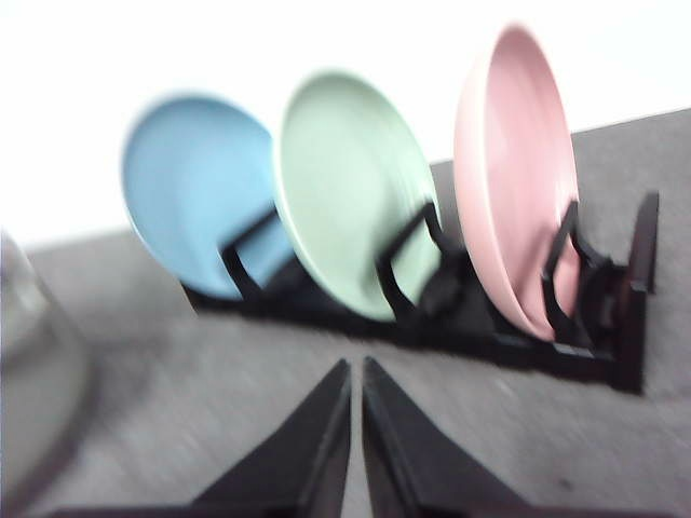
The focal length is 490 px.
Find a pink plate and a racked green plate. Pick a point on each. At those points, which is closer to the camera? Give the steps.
Pink plate: pixel (514, 172), depth ≈ 35.7 cm
Racked green plate: pixel (352, 189), depth ≈ 41.1 cm
Compare the depths: 35.7 < 41.1
Answer: pink plate
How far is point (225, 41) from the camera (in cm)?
66.8
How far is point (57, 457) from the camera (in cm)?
35.8
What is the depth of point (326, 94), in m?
0.384
